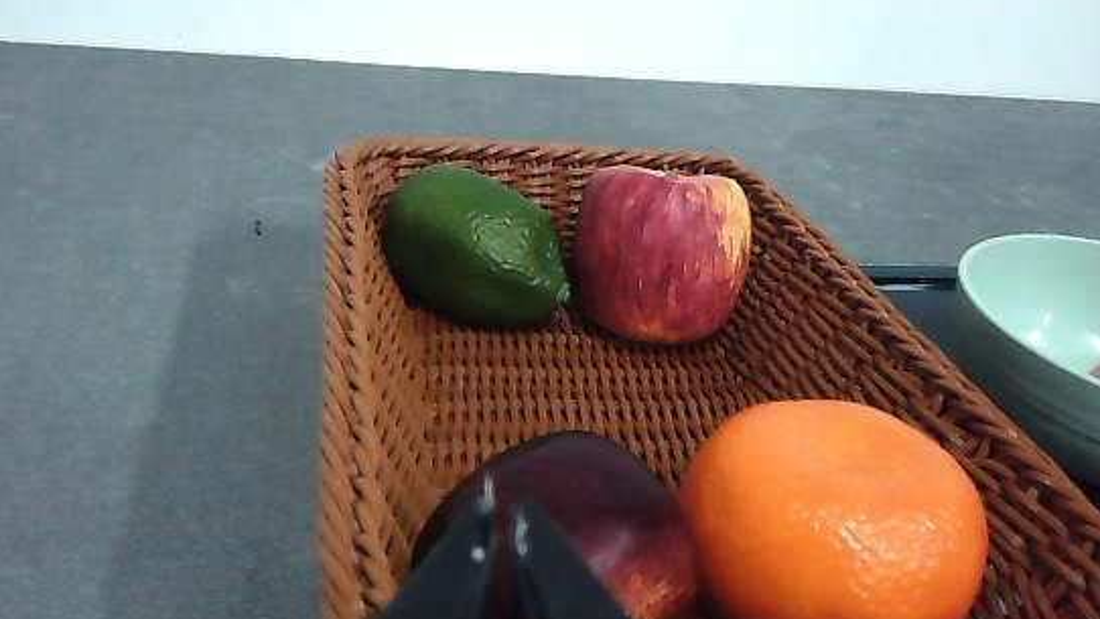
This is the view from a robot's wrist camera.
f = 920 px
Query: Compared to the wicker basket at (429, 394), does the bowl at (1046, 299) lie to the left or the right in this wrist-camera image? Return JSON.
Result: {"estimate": "right"}
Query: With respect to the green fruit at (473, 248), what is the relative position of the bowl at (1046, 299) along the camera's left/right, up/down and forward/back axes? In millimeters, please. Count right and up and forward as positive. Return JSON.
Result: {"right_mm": 243, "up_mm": -19, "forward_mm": 48}
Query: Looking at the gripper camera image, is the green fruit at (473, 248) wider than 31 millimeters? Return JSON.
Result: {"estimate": true}
